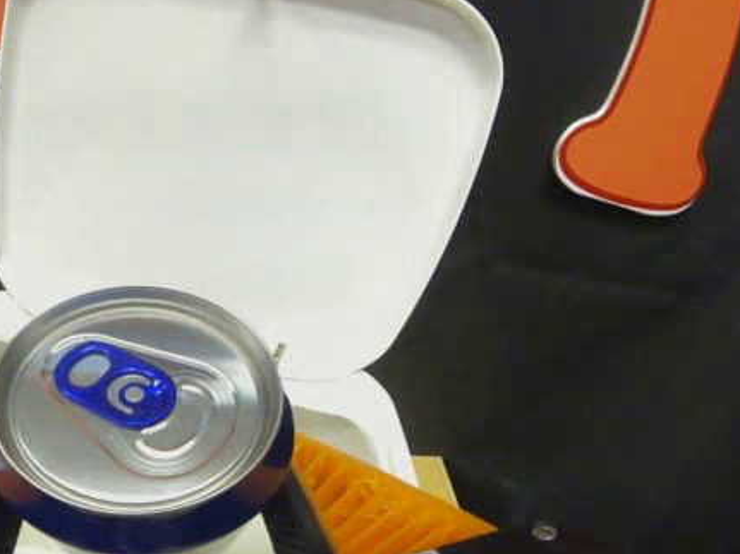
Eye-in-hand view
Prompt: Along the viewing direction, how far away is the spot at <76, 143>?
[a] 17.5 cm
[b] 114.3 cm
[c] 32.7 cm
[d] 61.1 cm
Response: a

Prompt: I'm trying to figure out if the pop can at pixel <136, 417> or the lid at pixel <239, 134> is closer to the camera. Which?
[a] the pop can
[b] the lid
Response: a

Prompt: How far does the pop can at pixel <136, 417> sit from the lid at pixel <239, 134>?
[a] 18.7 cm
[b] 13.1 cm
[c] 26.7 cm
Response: b

